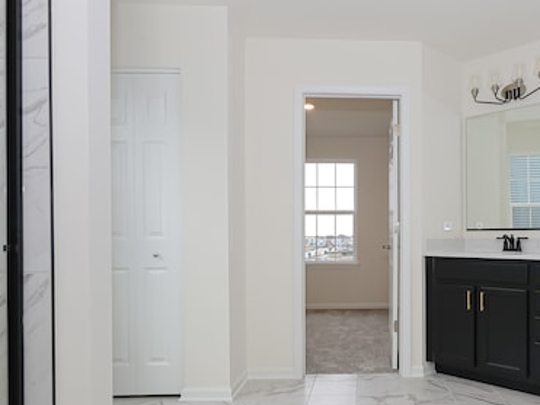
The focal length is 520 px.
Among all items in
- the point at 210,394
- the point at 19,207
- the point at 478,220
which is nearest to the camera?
the point at 19,207

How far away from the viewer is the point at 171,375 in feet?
11.3

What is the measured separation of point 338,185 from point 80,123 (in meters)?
6.00

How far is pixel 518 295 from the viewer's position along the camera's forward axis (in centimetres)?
327

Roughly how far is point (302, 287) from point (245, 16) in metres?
1.92

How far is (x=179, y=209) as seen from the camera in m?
3.42

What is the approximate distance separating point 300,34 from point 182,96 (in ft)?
3.27

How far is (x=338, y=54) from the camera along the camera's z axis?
3821 mm

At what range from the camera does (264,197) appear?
3.84m

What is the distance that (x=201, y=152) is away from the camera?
336 cm

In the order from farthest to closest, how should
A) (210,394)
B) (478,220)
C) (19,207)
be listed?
1. (478,220)
2. (210,394)
3. (19,207)

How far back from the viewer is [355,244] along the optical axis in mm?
7112

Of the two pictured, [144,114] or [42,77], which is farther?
[144,114]

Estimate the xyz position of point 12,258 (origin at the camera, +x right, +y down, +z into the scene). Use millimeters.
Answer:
(-621, 136, 1347)

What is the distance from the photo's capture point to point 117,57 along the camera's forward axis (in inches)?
135

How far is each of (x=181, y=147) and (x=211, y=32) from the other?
0.76 meters

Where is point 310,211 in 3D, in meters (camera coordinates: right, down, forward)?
(0.58, 0.13, 7.19)

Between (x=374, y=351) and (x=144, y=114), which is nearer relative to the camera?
(x=144, y=114)

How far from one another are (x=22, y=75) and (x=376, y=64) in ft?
9.50

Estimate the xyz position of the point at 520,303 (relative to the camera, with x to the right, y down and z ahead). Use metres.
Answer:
(1.64, 0.67, 3.26)

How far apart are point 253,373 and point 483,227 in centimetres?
205

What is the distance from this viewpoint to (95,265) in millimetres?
1427

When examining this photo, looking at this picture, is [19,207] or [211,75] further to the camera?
[211,75]
